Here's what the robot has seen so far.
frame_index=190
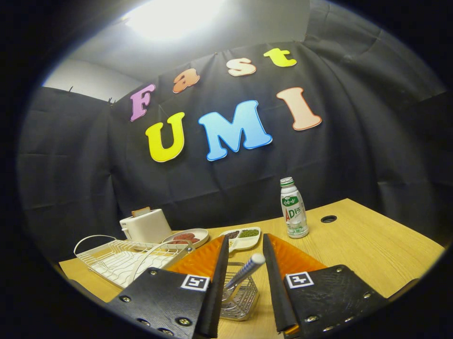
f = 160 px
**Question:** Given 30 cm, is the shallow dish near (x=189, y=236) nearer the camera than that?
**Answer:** no

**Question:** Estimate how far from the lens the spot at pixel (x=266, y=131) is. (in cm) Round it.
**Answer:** ~71 cm

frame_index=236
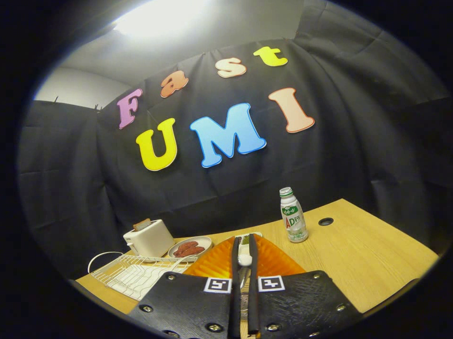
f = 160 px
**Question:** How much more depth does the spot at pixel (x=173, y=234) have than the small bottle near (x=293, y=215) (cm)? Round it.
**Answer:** ~46 cm

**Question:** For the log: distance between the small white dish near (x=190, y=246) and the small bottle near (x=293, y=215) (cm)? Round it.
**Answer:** ~44 cm

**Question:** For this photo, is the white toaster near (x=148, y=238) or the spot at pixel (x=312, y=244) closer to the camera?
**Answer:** the spot at pixel (x=312, y=244)

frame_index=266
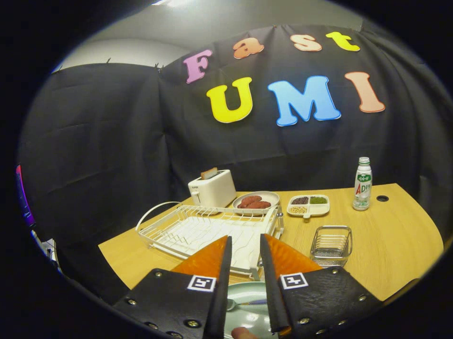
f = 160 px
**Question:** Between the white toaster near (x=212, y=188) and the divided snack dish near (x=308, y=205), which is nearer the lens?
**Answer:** the divided snack dish

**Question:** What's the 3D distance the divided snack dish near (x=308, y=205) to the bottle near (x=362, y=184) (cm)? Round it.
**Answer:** ~21 cm

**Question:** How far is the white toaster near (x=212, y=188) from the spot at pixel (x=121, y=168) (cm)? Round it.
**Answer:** ~60 cm

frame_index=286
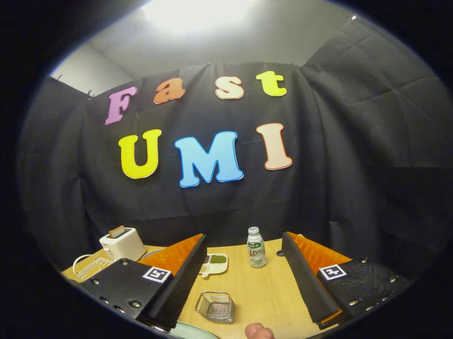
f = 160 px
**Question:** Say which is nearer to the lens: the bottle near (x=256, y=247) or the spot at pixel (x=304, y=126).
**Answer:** the bottle near (x=256, y=247)

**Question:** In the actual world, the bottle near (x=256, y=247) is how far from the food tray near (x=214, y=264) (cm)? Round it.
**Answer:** ~20 cm

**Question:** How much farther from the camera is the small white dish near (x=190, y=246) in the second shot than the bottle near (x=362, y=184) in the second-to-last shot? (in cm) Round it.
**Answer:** 22 cm

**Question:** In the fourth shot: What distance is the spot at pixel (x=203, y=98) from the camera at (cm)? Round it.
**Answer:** ~82 cm

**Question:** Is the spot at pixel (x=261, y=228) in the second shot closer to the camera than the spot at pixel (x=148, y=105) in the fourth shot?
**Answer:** yes

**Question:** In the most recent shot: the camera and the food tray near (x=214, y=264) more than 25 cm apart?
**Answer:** yes

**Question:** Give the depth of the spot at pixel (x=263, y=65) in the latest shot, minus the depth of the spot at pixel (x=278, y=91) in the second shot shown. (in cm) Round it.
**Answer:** 15 cm

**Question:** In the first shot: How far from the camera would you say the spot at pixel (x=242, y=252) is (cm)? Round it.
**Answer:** ~35 cm

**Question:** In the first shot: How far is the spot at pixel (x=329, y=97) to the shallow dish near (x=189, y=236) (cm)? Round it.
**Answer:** ~102 cm

